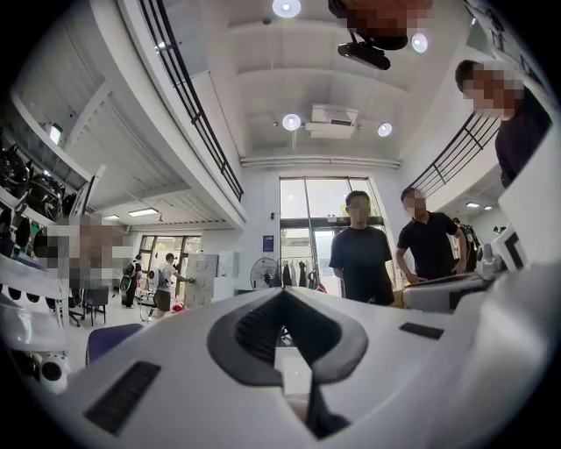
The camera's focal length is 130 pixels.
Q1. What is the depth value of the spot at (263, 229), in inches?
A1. Estimated at 146.7 in.

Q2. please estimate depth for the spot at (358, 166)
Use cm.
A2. It's roughly 456.0 cm from the lens.

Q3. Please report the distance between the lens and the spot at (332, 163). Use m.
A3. It's 4.429 m away.

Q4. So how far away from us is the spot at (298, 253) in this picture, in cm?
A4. About 368.1 cm.

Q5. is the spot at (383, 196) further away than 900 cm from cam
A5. nope

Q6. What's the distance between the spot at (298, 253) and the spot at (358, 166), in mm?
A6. 4134 mm or so.

